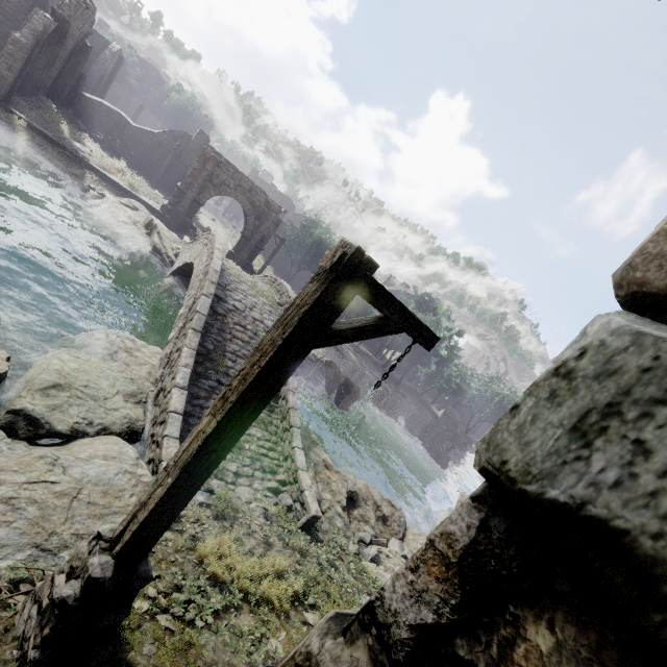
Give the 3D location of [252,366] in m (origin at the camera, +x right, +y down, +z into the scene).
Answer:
(-0.68, 0.28, 2.80)

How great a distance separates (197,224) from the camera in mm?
29625

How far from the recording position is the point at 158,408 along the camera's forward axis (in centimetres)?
835

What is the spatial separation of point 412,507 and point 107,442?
18798 mm

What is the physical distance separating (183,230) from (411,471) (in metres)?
25.7

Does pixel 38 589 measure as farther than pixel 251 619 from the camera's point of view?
No

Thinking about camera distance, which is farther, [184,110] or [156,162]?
[184,110]

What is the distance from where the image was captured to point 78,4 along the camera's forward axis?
21.4m

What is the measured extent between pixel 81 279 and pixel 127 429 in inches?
408

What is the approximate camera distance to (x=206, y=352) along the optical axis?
1040 cm

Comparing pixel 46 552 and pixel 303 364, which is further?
pixel 303 364

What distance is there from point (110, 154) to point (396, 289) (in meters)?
42.8

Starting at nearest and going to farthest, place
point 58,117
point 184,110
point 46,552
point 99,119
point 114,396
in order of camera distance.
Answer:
point 46,552 → point 114,396 → point 58,117 → point 99,119 → point 184,110

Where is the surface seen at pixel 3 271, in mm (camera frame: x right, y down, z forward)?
(-11027, -2073, 11148)

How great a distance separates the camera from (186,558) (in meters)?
5.44

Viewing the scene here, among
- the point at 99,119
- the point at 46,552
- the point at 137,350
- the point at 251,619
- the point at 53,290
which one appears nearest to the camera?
the point at 46,552

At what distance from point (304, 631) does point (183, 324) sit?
8.56 meters

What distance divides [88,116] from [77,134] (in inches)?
269

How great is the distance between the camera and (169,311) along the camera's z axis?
55.9 ft

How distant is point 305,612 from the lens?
5.48 meters

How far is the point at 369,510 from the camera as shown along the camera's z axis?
1138cm

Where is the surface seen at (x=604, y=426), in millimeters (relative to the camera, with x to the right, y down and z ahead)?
(623, 214, 766)

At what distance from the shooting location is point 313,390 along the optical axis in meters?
23.9
